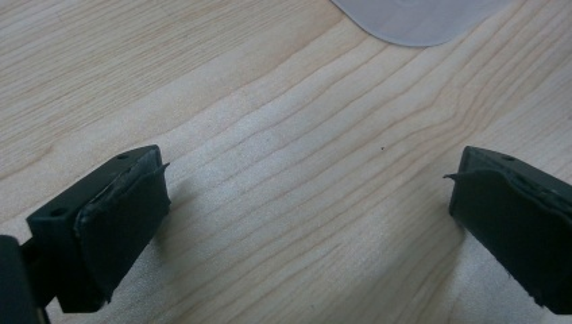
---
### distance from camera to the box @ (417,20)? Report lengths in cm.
12.7

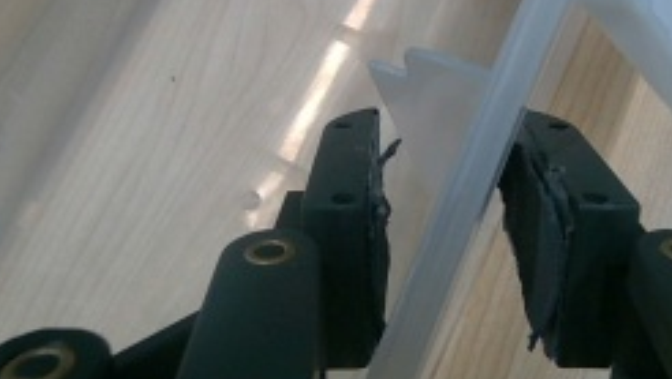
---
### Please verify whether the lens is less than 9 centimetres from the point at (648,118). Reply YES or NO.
NO

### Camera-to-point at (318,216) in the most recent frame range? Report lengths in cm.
8.1

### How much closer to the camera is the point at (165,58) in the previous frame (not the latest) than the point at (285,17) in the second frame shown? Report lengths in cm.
7.8

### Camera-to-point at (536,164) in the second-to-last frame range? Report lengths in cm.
10.2

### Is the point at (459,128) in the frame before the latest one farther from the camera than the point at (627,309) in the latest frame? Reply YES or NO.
YES

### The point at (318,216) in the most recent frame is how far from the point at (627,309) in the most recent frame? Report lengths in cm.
4.3

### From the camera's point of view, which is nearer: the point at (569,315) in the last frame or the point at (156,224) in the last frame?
point at (569,315) in the last frame

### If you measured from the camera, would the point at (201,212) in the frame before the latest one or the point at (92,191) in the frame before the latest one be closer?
point at (92,191) in the frame before the latest one

